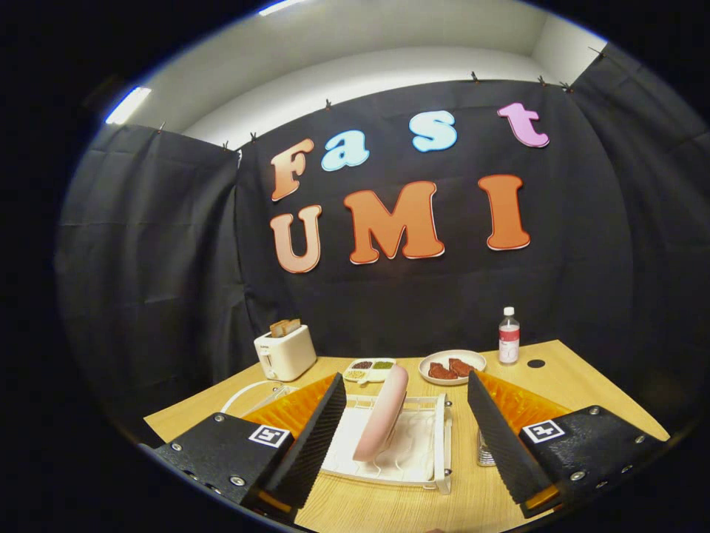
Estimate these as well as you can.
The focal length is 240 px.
By what amount is the cream toaster located at column 285, row 353 deeper than the pale wooden desk located at column 574, row 386?
=> roughly 34.1 cm
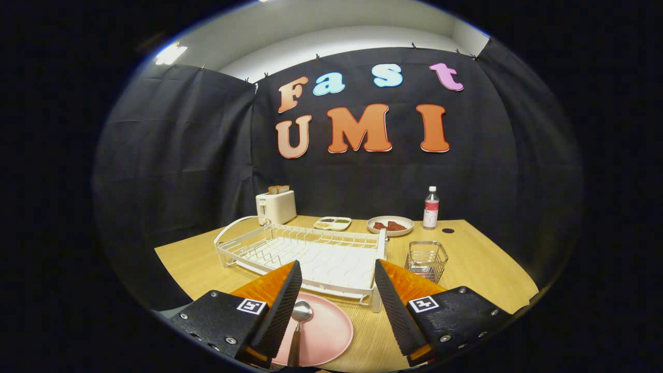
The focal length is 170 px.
By what amount is the white toaster located at column 275, row 206 deeper than the metal spoon located at column 300, row 317?
=> roughly 47.9 cm
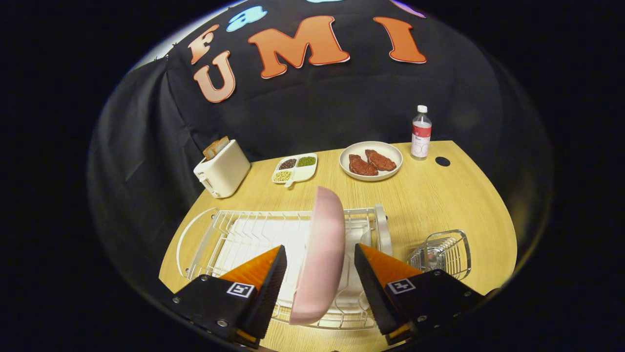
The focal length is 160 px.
By what amount is the toaster located at column 221, row 168 deeper than the bottle located at column 421, row 132?
=> roughly 9.9 cm
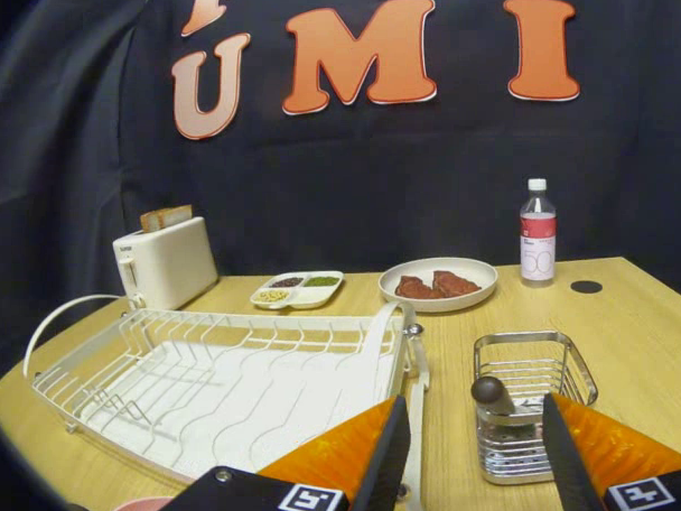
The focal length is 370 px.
By what amount is the spot at column 269, row 79 deeper than the white dish rack located at column 225, row 382?
=> roughly 39.2 cm
